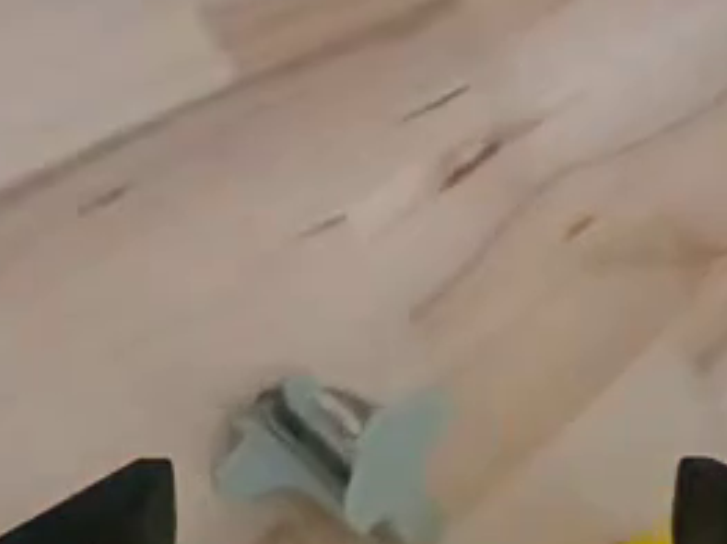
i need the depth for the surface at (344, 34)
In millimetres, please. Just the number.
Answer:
267
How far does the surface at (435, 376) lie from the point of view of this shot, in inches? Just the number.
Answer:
9.7
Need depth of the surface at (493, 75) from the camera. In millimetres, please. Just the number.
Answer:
292
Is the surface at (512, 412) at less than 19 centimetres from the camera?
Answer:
No.
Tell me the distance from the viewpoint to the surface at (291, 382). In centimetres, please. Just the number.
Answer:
21.7
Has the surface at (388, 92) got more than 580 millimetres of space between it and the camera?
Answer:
No.
